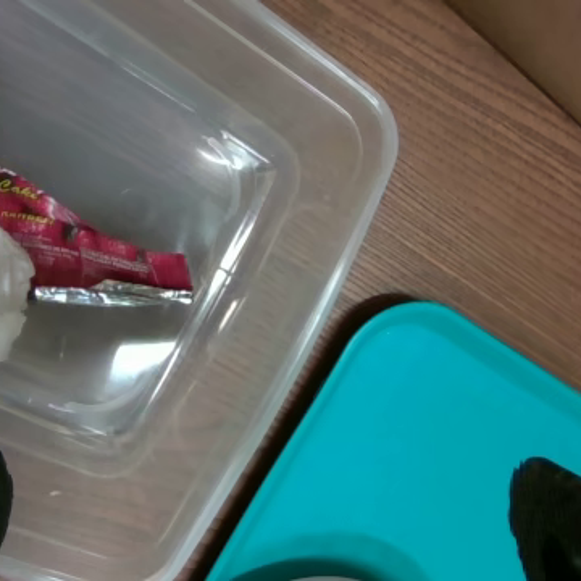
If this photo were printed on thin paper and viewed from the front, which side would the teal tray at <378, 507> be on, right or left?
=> right
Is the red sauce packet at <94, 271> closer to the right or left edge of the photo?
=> left
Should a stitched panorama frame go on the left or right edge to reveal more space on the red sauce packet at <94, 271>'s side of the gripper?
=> left
